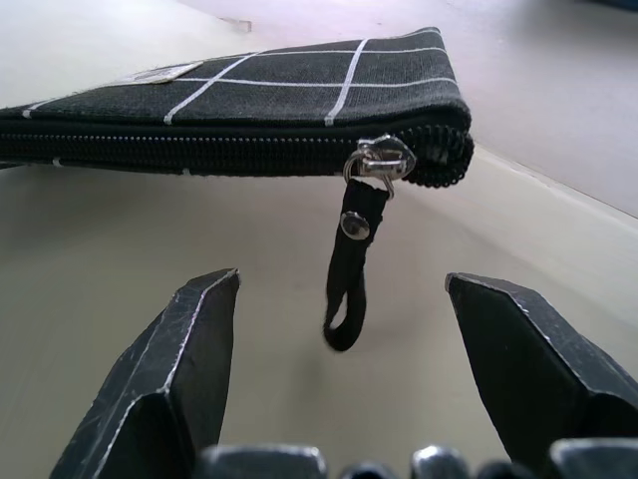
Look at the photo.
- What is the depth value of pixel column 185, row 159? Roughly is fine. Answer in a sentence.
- Pixel column 185, row 159 appears at a camera distance of 10 cm.
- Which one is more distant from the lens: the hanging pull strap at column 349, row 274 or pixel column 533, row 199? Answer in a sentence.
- When the hanging pull strap at column 349, row 274 and pixel column 533, row 199 are compared by camera distance, the farther is pixel column 533, row 199.
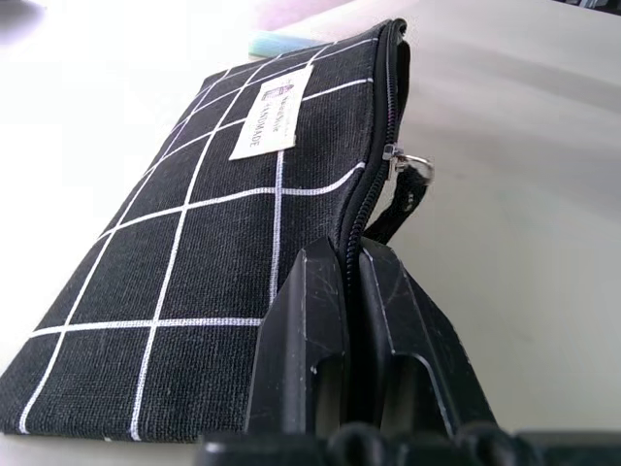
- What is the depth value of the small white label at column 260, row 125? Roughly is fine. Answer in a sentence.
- The small white label at column 260, row 125 appears at a camera distance of 15 cm.
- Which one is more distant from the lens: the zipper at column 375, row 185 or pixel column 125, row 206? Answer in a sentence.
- When the zipper at column 375, row 185 and pixel column 125, row 206 are compared by camera distance, the farther is pixel column 125, row 206.
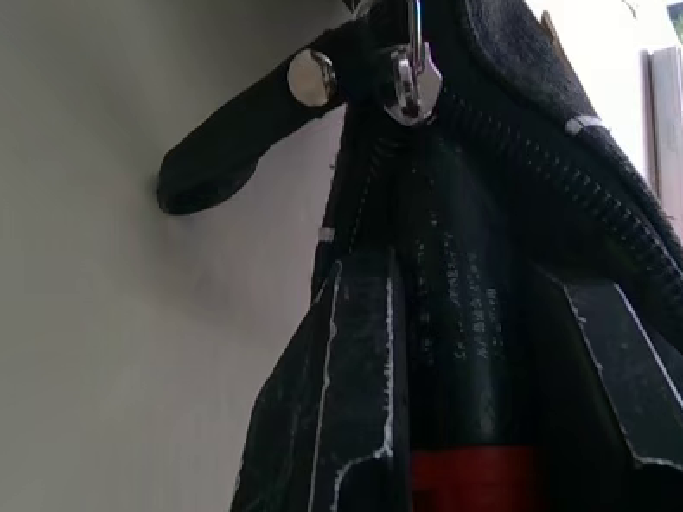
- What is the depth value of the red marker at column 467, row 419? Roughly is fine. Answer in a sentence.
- The red marker at column 467, row 419 appears at a camera distance of 7 cm.
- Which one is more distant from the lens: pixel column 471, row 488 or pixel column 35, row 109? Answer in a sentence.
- When pixel column 471, row 488 and pixel column 35, row 109 are compared by camera distance, the farther is pixel column 35, row 109.
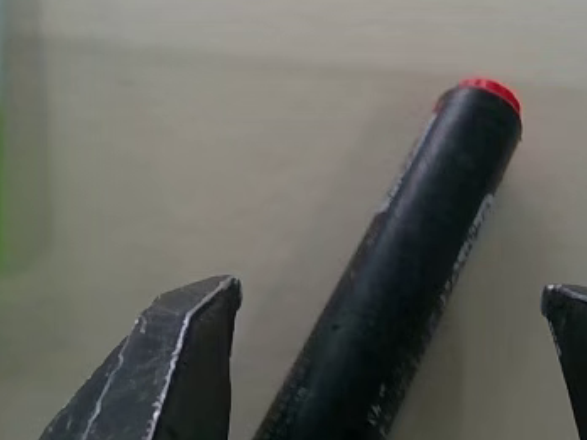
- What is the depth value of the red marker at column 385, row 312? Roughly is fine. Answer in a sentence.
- The red marker at column 385, row 312 appears at a camera distance of 11 cm.
